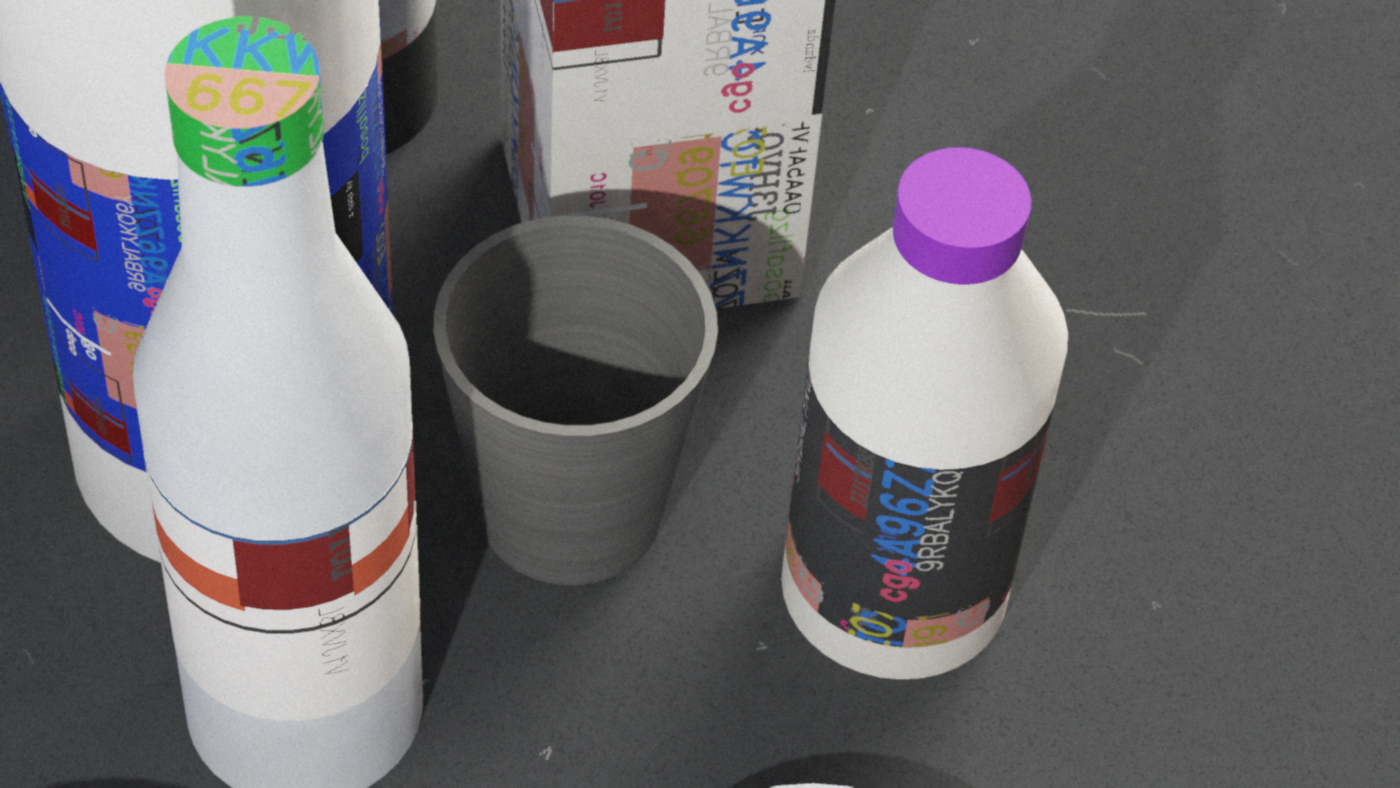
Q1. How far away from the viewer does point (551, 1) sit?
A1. Roughly 29.4 inches.

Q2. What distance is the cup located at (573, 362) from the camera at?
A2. Close to 31.5 inches.

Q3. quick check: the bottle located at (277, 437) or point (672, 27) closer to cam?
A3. The nearer one is the bottle located at (277, 437).

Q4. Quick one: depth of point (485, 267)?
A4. That's 30.0 inches.

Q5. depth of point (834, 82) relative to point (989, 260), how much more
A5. The gap is 9.3 inches.

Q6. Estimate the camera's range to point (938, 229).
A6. Estimated at 26.5 inches.

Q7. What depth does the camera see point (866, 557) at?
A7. Around 29.3 inches.

